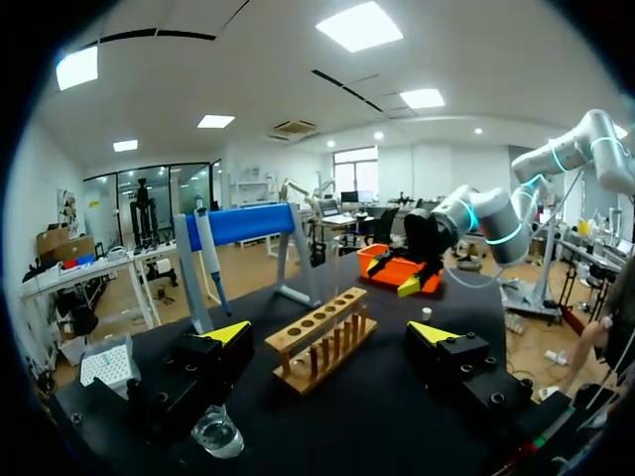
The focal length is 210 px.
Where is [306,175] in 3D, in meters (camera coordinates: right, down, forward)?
(-0.664, -2.199, 6.041)

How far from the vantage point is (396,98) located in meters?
2.584

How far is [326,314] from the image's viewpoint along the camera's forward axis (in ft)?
1.167

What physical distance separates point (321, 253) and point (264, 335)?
2.212 m

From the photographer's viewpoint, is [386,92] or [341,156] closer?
[386,92]

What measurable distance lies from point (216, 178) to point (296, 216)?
5939 millimetres

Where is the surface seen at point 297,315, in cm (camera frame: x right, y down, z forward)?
(-7.7, 16.8, 50.3)

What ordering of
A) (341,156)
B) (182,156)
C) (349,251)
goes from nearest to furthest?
(349,251) → (182,156) → (341,156)

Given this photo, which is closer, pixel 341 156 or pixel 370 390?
pixel 370 390

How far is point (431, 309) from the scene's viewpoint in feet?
1.614

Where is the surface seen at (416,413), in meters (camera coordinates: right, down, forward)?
(0.126, 0.237, 0.214)

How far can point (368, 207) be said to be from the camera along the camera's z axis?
18.813ft

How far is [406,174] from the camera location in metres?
5.089

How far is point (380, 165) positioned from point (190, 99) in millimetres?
4963

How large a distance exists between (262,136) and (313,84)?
2569 millimetres

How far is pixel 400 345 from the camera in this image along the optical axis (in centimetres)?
37.5

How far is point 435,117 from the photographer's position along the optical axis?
2.947 meters

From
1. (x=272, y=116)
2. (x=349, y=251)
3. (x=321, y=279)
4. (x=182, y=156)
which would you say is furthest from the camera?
(x=182, y=156)

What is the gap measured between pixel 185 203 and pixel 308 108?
408.8 cm

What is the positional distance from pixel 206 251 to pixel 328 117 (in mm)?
4092

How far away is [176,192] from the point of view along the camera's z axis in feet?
14.512

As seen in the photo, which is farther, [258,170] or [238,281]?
[258,170]

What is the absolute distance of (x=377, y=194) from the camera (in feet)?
18.899
